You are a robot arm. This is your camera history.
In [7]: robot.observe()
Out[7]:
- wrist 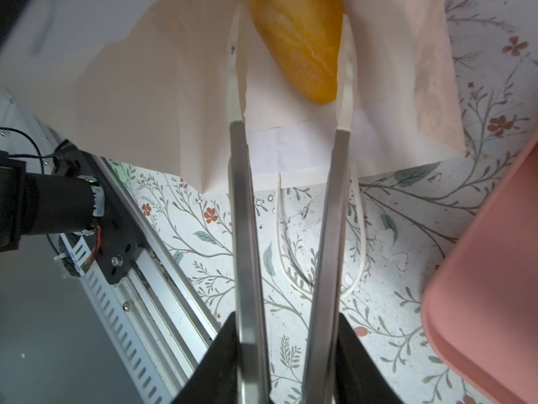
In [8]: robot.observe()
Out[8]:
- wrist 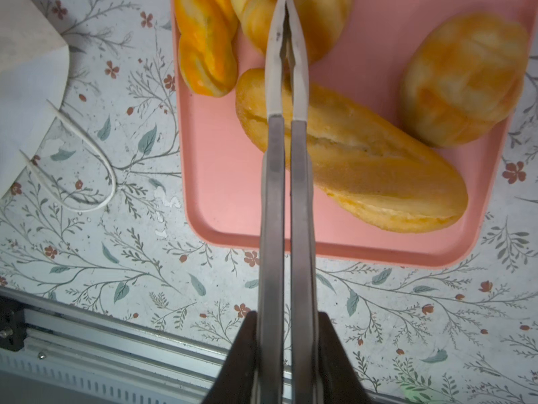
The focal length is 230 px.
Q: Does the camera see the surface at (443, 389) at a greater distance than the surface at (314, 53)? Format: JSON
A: {"result": true}
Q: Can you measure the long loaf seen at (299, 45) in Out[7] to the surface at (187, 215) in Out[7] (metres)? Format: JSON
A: {"result_m": 0.187}
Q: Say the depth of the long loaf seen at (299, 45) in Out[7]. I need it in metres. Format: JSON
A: {"result_m": 0.141}
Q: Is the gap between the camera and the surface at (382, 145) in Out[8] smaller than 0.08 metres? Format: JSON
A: {"result": false}
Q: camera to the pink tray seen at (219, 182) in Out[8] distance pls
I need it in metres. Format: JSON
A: {"result_m": 0.226}
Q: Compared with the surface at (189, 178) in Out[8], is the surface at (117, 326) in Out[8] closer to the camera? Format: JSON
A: {"result": false}
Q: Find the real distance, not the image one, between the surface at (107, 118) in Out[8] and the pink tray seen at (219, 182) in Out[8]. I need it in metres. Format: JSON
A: {"result_m": 0.125}
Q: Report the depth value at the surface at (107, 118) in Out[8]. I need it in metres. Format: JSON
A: {"result_m": 0.235}
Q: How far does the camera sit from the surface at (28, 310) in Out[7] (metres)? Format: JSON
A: {"result_m": 0.380}
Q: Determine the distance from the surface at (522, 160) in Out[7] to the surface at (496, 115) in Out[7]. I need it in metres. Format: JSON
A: {"result_m": 0.036}
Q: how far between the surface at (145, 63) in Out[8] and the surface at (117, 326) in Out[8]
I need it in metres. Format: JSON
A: {"result_m": 0.291}
